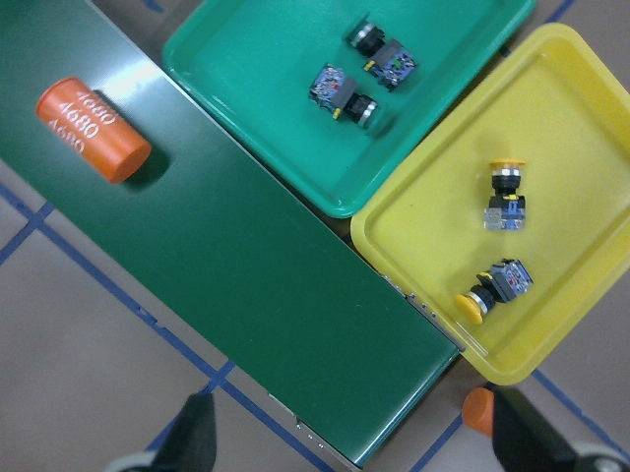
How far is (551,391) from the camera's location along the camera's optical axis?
534mm

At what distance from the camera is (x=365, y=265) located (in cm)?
43.1

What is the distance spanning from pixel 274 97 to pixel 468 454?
1.504 feet

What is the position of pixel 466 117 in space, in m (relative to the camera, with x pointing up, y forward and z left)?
(0.127, 0.481, -0.158)

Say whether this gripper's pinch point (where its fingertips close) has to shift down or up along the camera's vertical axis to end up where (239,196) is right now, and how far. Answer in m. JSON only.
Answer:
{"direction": "up", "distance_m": 0.095}

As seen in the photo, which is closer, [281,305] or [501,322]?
[281,305]

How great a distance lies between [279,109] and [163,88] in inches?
4.88

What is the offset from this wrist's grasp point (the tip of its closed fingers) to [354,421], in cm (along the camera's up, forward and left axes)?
(-11.7, 27.4, -2.5)

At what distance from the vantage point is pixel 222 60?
0.48 meters

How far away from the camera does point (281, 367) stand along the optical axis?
424mm

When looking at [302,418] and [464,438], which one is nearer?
[302,418]

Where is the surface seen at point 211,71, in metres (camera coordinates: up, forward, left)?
(0.173, 0.475, 0.109)

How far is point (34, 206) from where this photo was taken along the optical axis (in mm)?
463

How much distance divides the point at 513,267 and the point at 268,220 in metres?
0.27

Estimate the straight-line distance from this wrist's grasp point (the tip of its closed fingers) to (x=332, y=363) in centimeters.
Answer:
27.6

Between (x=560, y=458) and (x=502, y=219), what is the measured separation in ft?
1.34

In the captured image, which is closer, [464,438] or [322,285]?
[322,285]

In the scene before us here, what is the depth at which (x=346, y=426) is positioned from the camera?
433 mm

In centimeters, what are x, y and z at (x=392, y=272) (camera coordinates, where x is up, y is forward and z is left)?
(-3.7, 47.5, -7.9)

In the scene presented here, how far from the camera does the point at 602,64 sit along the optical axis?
0.49m

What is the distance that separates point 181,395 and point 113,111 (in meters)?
0.29

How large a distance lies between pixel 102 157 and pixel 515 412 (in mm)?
355

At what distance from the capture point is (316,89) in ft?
1.50

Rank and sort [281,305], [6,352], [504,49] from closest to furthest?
[281,305]
[6,352]
[504,49]

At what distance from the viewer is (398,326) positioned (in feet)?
1.43

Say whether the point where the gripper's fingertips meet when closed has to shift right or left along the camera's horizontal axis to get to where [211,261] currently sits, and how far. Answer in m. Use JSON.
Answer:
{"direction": "left", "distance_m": 0.107}

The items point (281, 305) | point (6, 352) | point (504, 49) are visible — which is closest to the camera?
point (281, 305)
